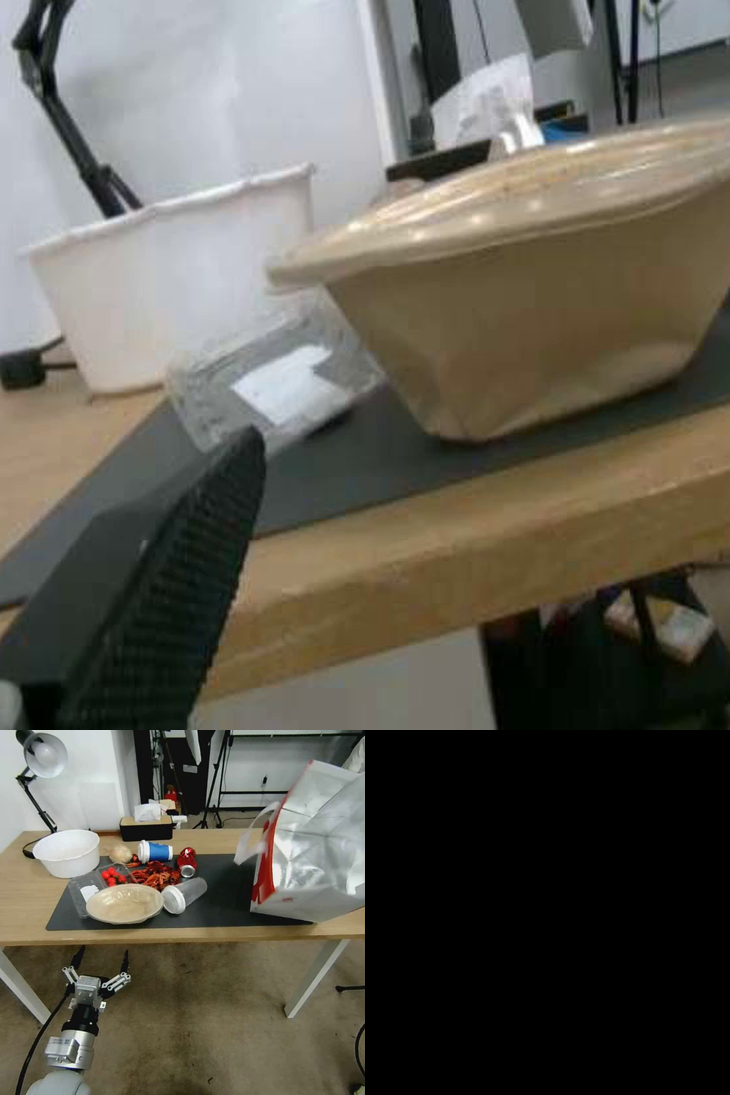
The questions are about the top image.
Query: The white bowl @ x=168, y=276 — depth?
Result: 462 millimetres.
Query: Let me know the depth of the tan bowl @ x=539, y=270.
Result: 185 millimetres.
Query: Which object lies further away from the lens, pixel x=20, y=570 or pixel x=694, y=532?
Result: Pixel x=20, y=570.
Query: So how far away from us is pixel x=686, y=380 in this picture?
Result: 222 millimetres.
Query: What distance separates pixel x=694, y=371 from the camera?
Result: 226 millimetres.
Query: Looking at this photo, is pixel x=47, y=20 or pixel x=181, y=565 farther from where the picture was taken?
Result: Pixel x=47, y=20.
Query: How far from the camera would you say pixel x=302, y=483 is?
Result: 250 millimetres.
